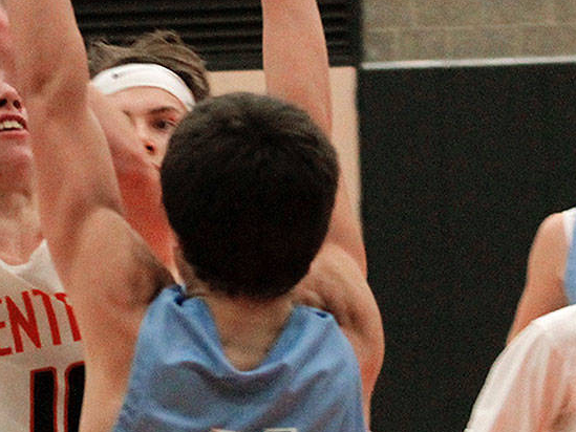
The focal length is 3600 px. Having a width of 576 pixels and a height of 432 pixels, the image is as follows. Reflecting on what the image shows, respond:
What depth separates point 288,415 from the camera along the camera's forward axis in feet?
13.6

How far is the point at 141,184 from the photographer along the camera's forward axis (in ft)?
17.3

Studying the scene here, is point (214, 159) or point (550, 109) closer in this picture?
point (214, 159)

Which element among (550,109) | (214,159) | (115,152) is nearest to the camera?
(214,159)

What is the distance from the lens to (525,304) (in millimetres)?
8832

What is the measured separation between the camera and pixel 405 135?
23.0 metres

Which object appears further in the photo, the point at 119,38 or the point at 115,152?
the point at 119,38

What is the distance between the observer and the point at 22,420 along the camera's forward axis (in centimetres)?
553

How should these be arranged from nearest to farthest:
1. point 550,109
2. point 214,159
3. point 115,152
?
point 214,159 → point 115,152 → point 550,109

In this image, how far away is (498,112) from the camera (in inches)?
892

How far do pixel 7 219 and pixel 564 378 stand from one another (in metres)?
1.14

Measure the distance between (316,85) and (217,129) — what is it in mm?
792

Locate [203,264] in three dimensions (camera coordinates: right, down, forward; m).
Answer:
(-0.10, 0.06, 4.10)

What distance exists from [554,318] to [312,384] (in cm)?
243

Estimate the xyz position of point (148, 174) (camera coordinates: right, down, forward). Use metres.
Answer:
(-0.20, -0.06, 5.28)

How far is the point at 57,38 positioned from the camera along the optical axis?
4341 millimetres

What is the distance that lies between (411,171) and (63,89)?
1857 centimetres

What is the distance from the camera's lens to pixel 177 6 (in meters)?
25.6

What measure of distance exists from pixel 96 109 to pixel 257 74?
64.0ft

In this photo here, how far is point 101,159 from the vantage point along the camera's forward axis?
169 inches

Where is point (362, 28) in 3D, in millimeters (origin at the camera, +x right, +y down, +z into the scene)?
(517, -1301, 25099)

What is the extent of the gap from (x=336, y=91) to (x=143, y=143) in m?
18.7
